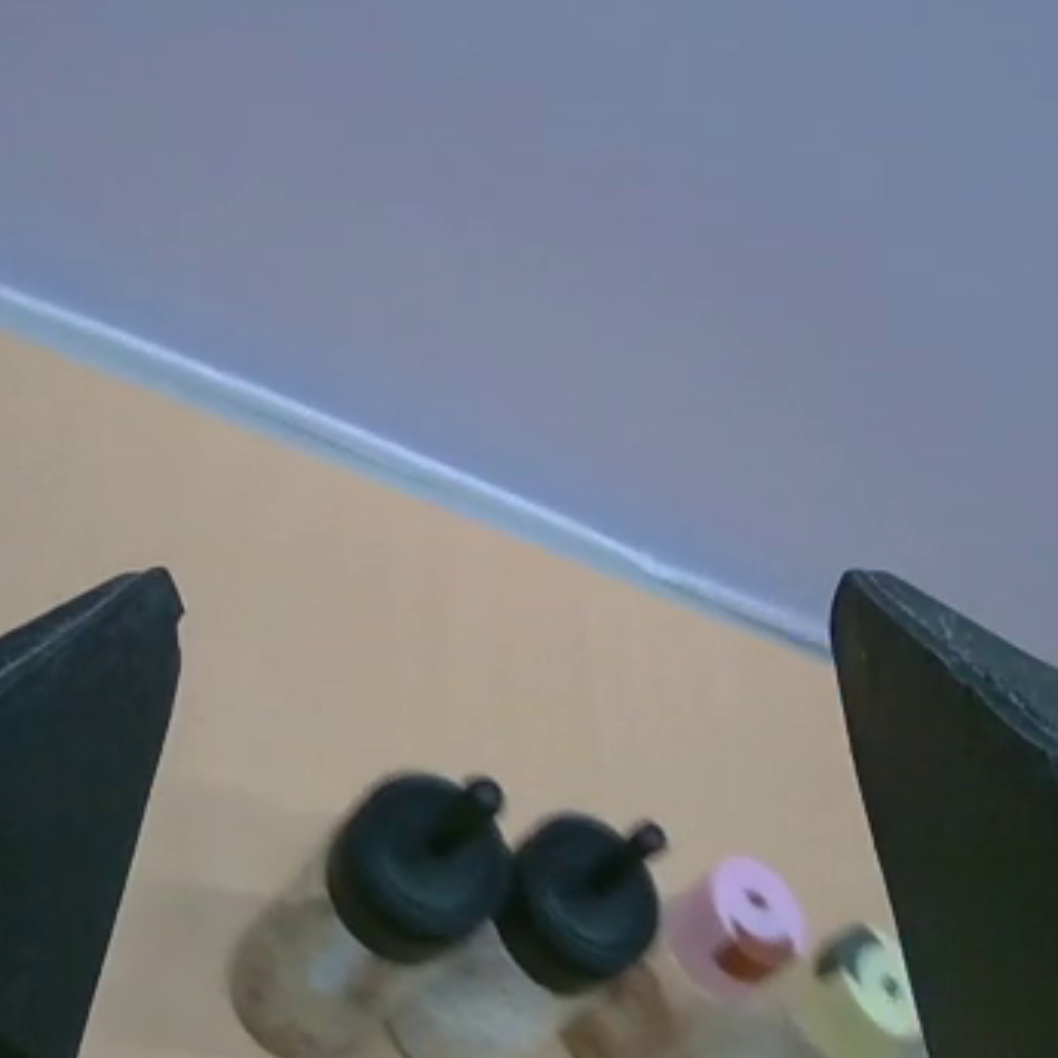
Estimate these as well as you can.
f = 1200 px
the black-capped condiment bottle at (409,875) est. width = 54 mm
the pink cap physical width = 53 mm
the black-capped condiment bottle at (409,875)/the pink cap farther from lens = the pink cap
